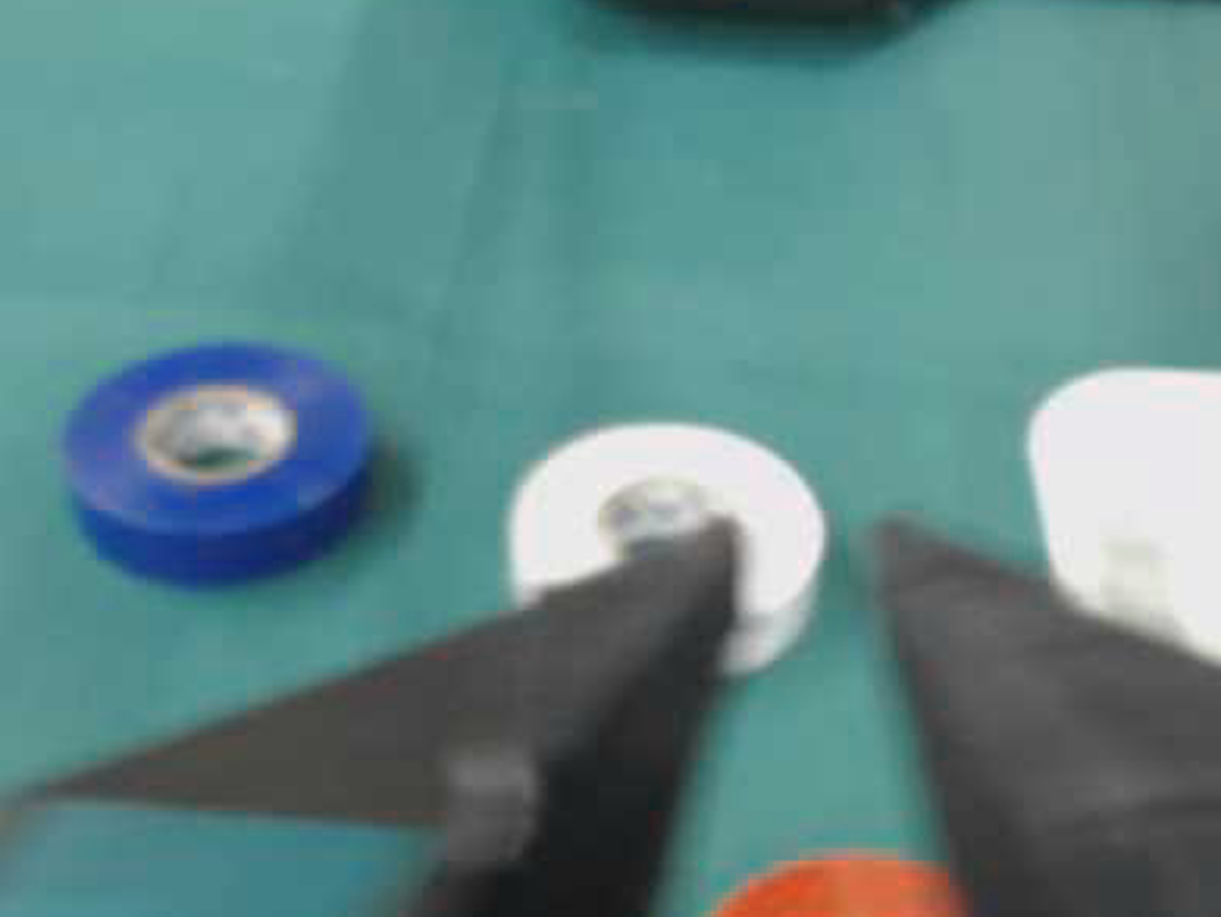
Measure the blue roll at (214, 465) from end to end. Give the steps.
Actual size: about 7.1 cm
Opposite edges: (75, 493), (369, 434)
Size in pixels = sqrt((369 - 75)^2 + (493 - 434)^2) = 300 px
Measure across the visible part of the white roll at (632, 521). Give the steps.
Actual size: about 7.7 cm
Opposite edges: (521, 484), (818, 583)
Size in pixels = sqrt((818 - 521)^2 + (583 - 484)^2) = 313 px
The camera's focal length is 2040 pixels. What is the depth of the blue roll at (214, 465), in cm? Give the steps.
Depth = focal length * actual size / size in pixels = 2040 * 7.1 / 300 = 48.3 cm
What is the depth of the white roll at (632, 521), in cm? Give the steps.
Depth = focal length * actual size / size in pixels = 2040 * 7.7 / 313 = 50.2 cm
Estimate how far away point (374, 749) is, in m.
0.096
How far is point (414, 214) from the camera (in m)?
0.622
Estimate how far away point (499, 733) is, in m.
0.099
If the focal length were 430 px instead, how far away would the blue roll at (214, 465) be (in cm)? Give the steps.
Depth = focal length * actual size / size in pixels = 430 * 7.1 / 300 = 10.2 cm
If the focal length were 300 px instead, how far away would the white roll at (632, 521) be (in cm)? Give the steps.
Depth = focal length * actual size / size in pixels = 300 * 7.7 / 313 = 7.4 cm
